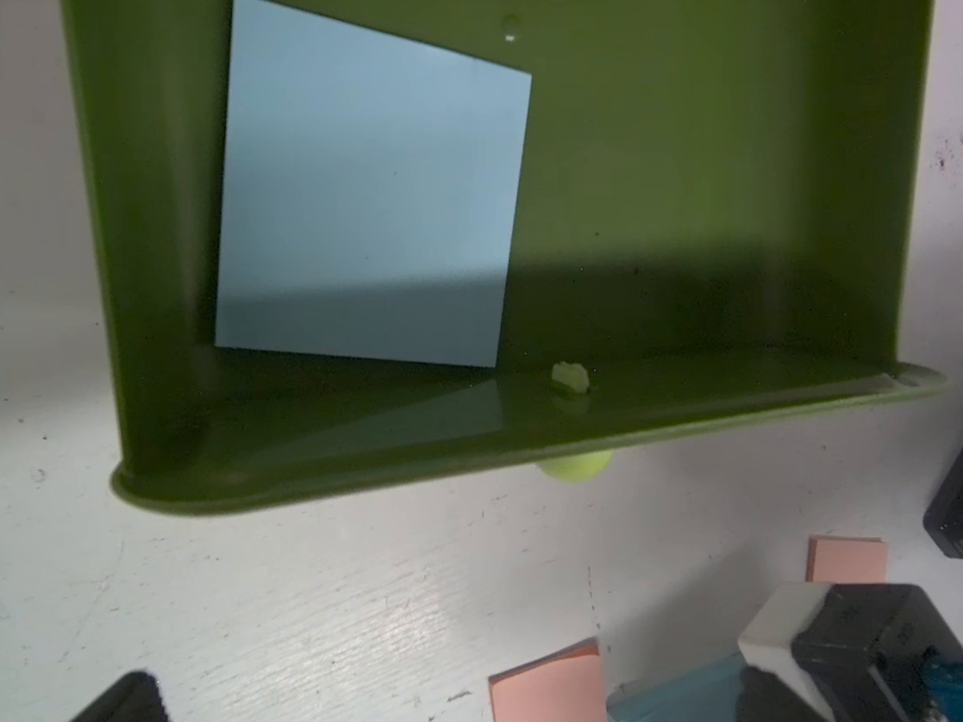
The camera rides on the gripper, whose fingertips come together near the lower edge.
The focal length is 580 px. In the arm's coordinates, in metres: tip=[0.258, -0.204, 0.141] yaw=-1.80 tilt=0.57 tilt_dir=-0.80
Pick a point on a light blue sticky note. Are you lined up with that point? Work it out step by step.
Light blue sticky note: at (372, 124)
Spot straight below the gripper: (349, 517)
Offset right in the image ≈ -0.005 m, after correcting for the viewing angle (in raw pixels, the point is right of the landing spot)
Offset up in the image ≈ 0.110 m
Image right, in the arm's axes = (cos(yaw), sin(yaw)) = (cos(-1.80), sin(-1.80)) = (-0.227, -0.974)
Image up, in the arm's axes = (-sin(yaw), cos(yaw)) = (0.974, -0.227)
Move = offset right × image right + offset up × image up = -0.005 × (-0.227, -0.974) + 0.110 × (0.974, -0.227) = (0.108, -0.020) m
Goal = tip + move = (0.258, -0.204) + (0.108, -0.020) = (0.366, -0.224) m
Distance to move = √(0.108² + (-0.020)²) = 0.110 m
Lined up (within 0.02 m)? 0.110 ≥ 0.02, so no
